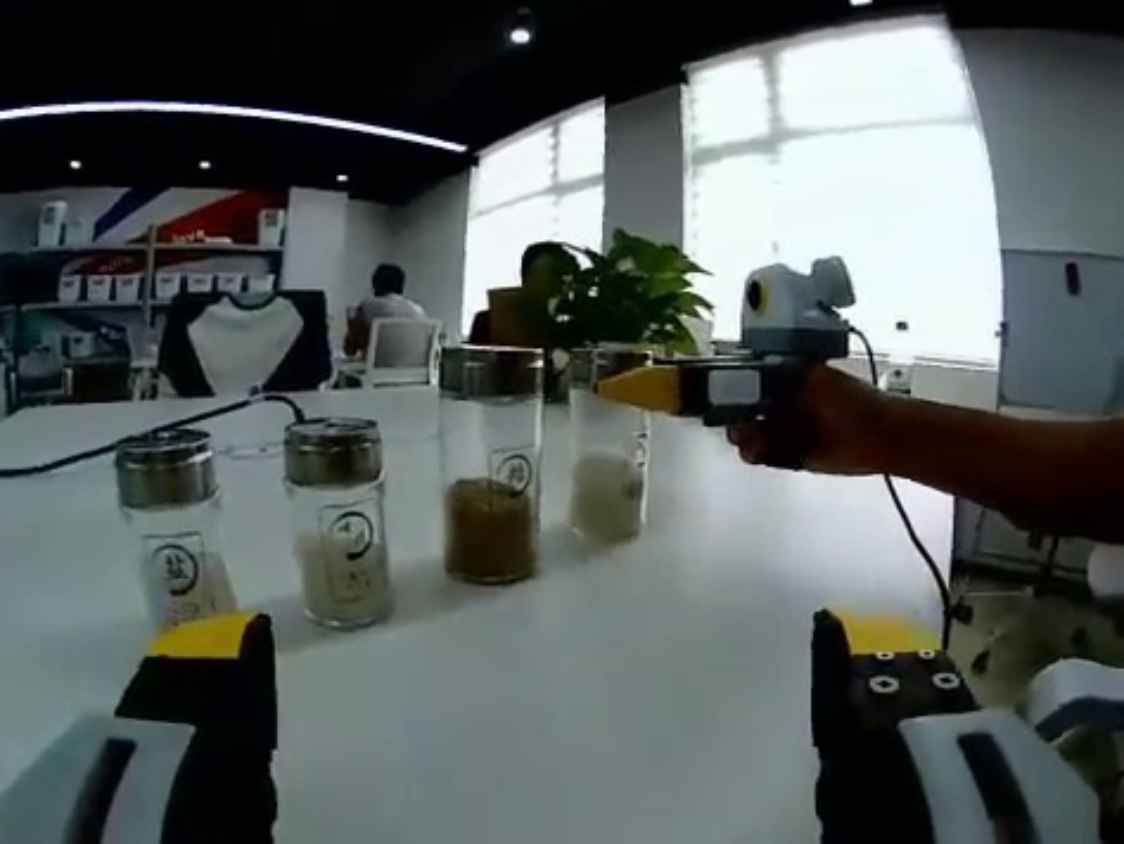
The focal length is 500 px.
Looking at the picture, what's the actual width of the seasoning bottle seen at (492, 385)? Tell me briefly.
Best guess: 49 millimeters.
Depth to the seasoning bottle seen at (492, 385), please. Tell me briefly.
Roughly 236 millimeters.
